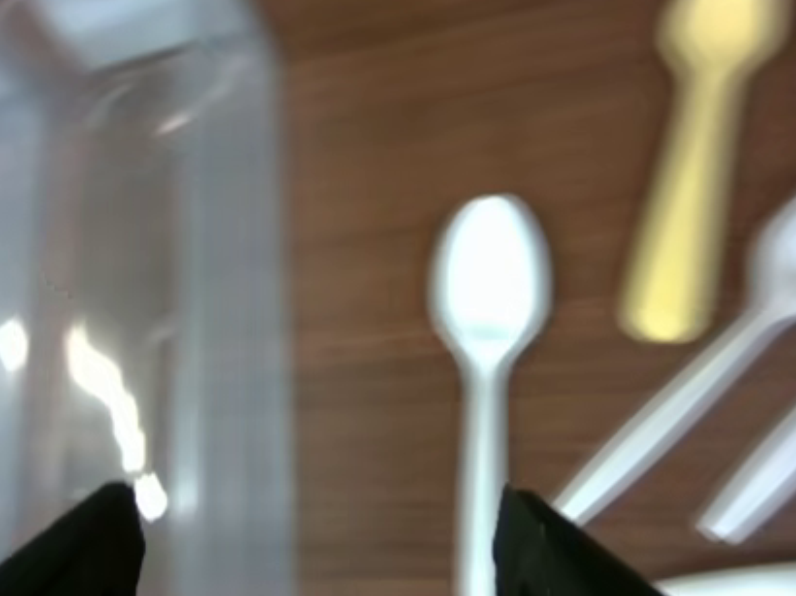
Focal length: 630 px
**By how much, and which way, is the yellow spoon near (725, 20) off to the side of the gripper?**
right: 16.4 cm

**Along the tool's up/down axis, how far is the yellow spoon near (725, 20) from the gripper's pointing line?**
up: 6.3 cm

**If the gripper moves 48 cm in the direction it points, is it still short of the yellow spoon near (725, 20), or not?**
nope

